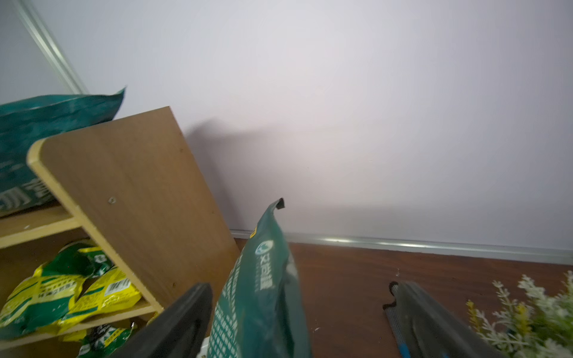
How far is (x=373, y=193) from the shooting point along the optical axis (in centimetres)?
45.6

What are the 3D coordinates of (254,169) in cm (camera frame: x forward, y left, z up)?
(53.7, 10.1, 2.5)

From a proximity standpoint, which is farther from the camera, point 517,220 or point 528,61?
point 517,220

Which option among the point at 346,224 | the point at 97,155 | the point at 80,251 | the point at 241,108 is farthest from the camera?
the point at 346,224

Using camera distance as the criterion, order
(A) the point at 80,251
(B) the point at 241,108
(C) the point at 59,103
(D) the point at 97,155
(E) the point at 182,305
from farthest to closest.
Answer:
(B) the point at 241,108
(A) the point at 80,251
(D) the point at 97,155
(C) the point at 59,103
(E) the point at 182,305

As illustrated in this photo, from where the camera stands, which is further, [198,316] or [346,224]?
[346,224]

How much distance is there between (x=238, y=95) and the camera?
44.7 cm

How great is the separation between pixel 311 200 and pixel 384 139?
0.742 ft

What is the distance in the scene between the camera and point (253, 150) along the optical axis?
0.507 meters

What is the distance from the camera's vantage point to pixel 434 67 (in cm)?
31.7

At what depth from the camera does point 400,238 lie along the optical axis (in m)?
0.485

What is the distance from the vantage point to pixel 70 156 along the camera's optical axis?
0.703 ft

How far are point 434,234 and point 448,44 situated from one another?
345 mm

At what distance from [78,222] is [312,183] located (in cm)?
40.2

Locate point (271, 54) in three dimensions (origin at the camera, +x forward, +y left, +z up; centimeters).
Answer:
(38.4, 4.0, 22.4)

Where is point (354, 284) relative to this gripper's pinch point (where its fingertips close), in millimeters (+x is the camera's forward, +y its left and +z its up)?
(341, -131, -161)

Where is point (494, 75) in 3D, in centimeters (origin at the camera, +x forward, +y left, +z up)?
(29.8, -30.1, 14.5)

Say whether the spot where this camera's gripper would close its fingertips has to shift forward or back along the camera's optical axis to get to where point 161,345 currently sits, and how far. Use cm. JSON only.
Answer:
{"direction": "back", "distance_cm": 3.2}

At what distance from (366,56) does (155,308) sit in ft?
1.617

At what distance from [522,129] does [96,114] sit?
59.8 cm

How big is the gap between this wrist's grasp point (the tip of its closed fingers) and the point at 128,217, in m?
0.287

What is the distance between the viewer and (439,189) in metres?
0.394

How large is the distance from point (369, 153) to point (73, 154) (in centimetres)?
44.4

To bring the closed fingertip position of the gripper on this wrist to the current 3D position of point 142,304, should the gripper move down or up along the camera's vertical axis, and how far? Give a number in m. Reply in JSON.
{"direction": "down", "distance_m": 0.123}

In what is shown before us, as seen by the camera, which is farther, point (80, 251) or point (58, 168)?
point (80, 251)

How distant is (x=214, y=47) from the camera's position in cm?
41.6

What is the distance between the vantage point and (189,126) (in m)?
0.535
